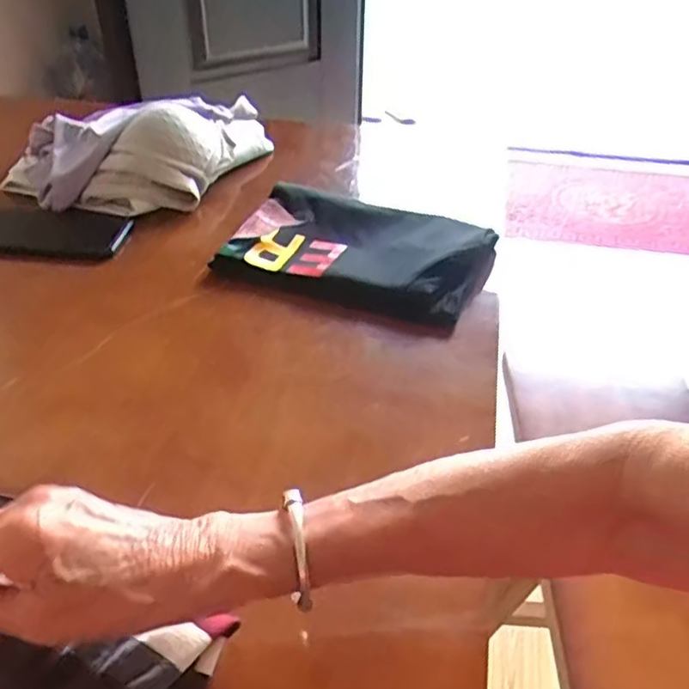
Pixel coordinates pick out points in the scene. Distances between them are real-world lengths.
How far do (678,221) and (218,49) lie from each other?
158.8cm

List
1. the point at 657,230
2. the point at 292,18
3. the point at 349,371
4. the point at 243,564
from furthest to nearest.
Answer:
1. the point at 292,18
2. the point at 657,230
3. the point at 349,371
4. the point at 243,564

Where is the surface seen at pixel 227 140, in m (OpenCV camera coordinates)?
(-0.147, -0.255, 0.823)

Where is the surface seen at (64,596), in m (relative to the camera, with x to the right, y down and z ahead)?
(-0.116, 0.105, 0.273)

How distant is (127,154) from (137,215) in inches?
2.63

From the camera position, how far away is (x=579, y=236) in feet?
6.880

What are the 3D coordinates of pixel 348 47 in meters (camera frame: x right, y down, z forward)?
(0.015, -1.133, 2.512)

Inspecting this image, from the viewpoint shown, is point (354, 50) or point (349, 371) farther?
point (354, 50)

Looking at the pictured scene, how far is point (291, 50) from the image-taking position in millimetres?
2213

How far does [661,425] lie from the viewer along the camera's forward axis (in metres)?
0.306

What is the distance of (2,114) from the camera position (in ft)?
3.318

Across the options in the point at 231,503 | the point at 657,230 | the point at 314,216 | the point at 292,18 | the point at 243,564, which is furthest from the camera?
the point at 292,18

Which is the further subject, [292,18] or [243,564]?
[292,18]

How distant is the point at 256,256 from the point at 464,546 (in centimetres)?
40.4

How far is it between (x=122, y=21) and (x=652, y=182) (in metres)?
1.847

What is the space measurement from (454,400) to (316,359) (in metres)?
0.115

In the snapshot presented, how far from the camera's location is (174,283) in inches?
24.49

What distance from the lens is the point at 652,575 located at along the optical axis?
310 mm

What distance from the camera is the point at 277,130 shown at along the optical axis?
945 millimetres

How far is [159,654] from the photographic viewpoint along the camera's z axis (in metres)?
0.324

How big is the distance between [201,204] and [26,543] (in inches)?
21.65

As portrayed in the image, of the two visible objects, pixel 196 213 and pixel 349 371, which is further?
pixel 196 213

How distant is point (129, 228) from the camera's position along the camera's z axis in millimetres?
706
